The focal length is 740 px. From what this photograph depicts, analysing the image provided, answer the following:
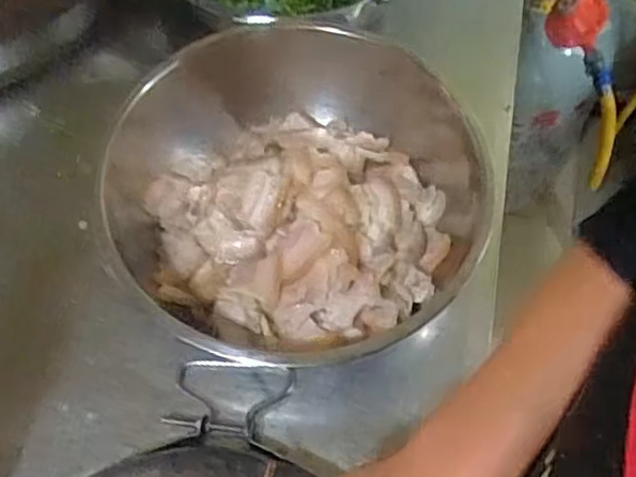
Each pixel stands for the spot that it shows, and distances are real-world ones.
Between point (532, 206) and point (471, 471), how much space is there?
3.657 feet

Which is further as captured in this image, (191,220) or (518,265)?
(518,265)

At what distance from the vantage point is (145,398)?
56.0cm

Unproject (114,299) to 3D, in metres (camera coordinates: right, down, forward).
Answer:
(-0.162, 0.049, 0.585)

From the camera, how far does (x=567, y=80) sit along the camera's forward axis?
3.640 feet

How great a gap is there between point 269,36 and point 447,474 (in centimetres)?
38.4

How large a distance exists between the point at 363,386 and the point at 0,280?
312 mm

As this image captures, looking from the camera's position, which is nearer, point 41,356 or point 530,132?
point 41,356

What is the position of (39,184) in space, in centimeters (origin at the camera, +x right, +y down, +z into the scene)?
(-24.8, -4.8, 65.2)

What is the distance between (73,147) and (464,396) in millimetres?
430

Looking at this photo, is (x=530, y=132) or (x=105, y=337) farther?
(x=530, y=132)

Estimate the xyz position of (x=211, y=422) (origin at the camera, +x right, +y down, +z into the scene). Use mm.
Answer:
(-79, 136, 544)

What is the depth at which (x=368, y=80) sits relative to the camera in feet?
2.085

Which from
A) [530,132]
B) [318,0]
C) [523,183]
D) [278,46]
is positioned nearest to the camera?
[278,46]

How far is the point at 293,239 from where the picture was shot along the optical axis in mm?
547

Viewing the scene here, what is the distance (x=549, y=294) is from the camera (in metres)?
0.367

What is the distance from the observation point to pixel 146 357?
1.881 ft

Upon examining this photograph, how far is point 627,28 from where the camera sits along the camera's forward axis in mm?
1238

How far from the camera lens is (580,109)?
1.145 metres

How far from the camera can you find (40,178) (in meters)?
0.654

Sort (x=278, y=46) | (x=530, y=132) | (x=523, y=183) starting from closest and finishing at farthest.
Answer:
1. (x=278, y=46)
2. (x=530, y=132)
3. (x=523, y=183)

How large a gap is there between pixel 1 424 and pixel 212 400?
158mm

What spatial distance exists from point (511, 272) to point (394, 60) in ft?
3.195
